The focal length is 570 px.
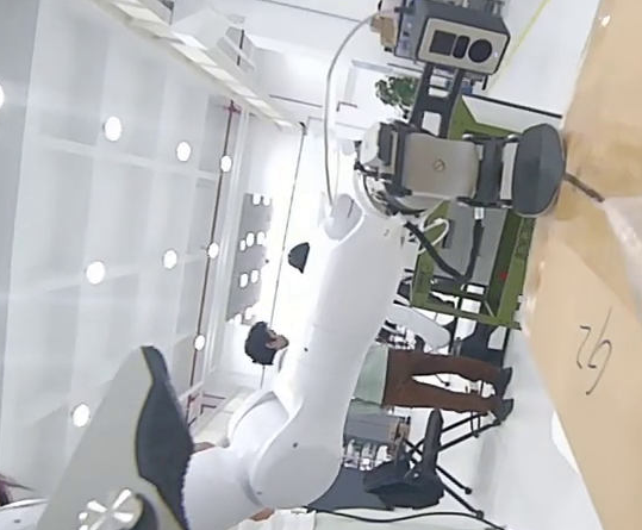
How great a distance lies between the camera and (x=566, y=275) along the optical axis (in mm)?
320

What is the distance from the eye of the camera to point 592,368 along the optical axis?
253mm

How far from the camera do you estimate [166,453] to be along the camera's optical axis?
102 millimetres

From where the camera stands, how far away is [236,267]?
7.11 metres

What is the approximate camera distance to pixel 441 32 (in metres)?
0.40

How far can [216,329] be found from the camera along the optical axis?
7.12 m

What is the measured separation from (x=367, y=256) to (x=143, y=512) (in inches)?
17.52

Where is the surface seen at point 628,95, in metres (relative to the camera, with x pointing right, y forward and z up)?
(0.148, 0.261, 0.086)

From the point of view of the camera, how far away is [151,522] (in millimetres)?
82

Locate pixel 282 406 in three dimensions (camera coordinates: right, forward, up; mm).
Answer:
(-43, 588, -144)

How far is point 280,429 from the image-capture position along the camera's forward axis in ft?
1.88

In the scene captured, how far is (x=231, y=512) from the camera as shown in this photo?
59.1cm

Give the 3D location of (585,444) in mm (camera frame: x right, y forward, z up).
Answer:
(120, 243, -84)

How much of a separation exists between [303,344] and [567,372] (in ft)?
1.04
